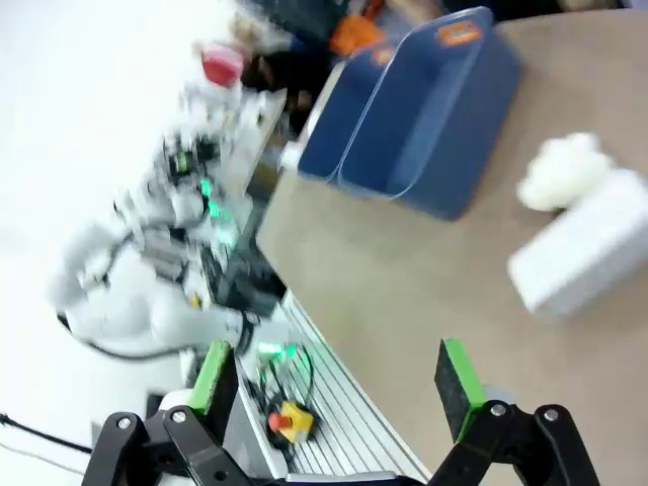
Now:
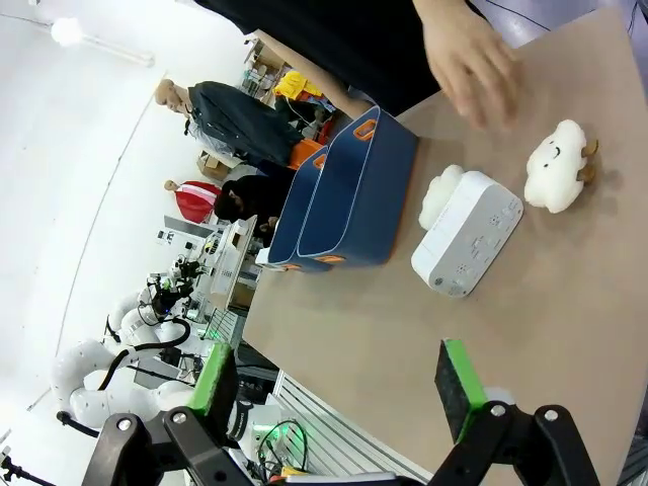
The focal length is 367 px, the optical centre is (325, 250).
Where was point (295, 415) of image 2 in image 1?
[303, 339]
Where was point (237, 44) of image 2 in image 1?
out of view
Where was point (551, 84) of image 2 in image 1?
out of view
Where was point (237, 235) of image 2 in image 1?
[262, 117]
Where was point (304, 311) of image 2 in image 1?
[334, 236]
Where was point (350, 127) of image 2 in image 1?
[435, 23]
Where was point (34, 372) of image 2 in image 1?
[41, 243]
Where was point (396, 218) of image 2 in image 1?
[482, 163]
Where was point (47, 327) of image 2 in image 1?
[56, 198]
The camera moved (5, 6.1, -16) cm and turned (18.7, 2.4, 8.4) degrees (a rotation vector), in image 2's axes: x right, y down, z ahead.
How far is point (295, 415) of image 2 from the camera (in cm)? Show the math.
Same point in image 1: (303, 339)
Lens distortion: too large to triangulate
Depth by eye ≈ 99.0 cm
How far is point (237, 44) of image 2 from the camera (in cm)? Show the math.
Same point in image 1: out of view, so can't triangulate
Depth by eye ≈ 419.1 cm
